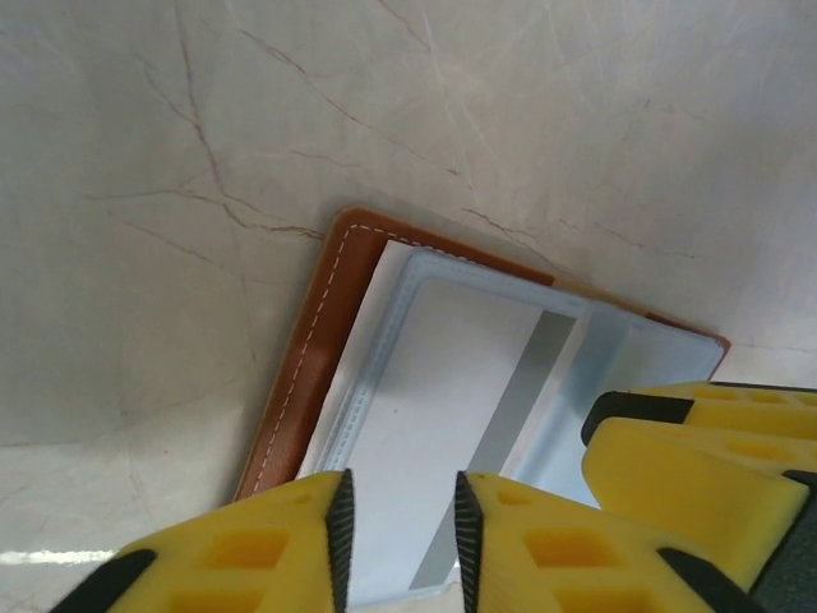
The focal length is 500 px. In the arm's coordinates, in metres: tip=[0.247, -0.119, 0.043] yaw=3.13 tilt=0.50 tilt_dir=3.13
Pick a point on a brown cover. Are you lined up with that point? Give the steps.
Brown cover: pixel (359, 235)
Where the gripper would land: (364, 441)
Gap right in the picture ≈ 0.003 m
Gap up in the picture ≈ 0.044 m
Picture right, in the arm's axes = (cos(yaw), sin(yaw)) = (cos(3.13), sin(3.13)) = (-1.000, 0.012)
Picture up, in the arm's axes = (-sin(yaw), cos(yaw)) = (-0.012, -1.000)
Move = gap right * picture right + gap up * picture up = 0.003 * (-1.000, 0.012) + 0.044 * (-0.012, -1.000) = (-0.004, -0.044) m
Goal = tip + move = (0.247, -0.119) + (-0.004, -0.044) = (0.243, -0.163) m
Distance to move = sqrt((-0.004)^2 + (-0.044)^2) = 0.044 m
Lined up (within 0.02 m)? 0.044 >= 0.02, so no
